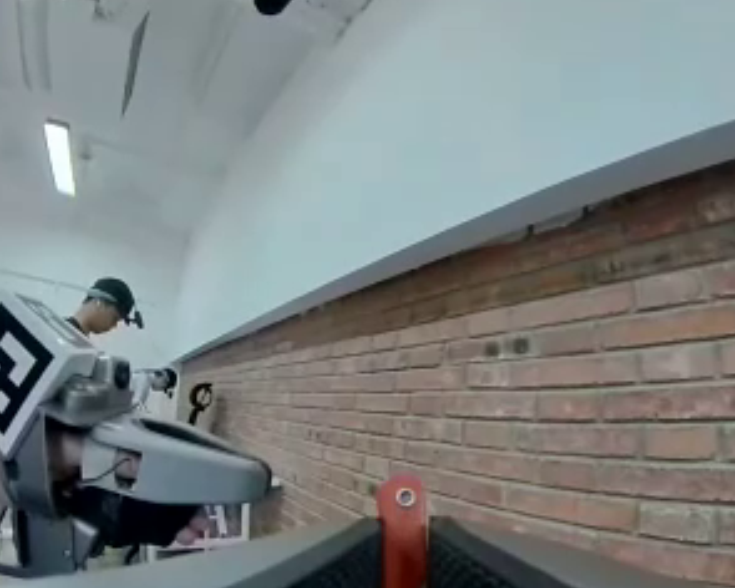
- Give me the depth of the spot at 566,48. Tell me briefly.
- The distance between the lens and the spot at 566,48 is 0.562 m.
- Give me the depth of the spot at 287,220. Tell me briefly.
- The distance between the lens and the spot at 287,220 is 1.535 m.
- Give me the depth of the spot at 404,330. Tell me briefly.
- The distance between the lens and the spot at 404,330 is 0.972 m.
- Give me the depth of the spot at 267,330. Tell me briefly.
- The distance between the lens and the spot at 267,330 is 1.842 m.
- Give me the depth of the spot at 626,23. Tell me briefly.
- The distance between the lens and the spot at 626,23 is 0.467 m.
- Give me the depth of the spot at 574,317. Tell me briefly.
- The distance between the lens and the spot at 574,317 is 0.597 m.
